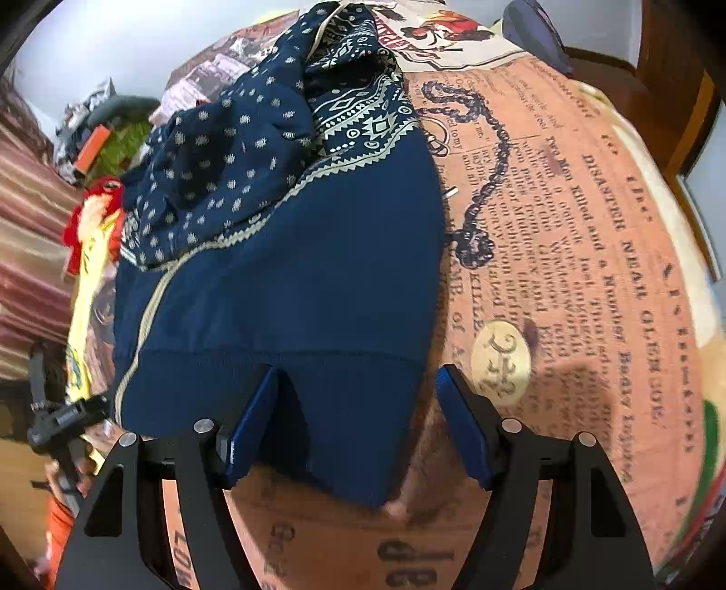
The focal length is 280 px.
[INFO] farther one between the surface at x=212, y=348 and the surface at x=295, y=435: surface at x=212, y=348
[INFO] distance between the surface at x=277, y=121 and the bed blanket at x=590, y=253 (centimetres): 24.3
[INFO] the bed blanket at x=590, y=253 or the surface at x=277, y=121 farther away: surface at x=277, y=121
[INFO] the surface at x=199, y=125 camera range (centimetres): 19.4
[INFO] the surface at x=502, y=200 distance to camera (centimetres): 15.2
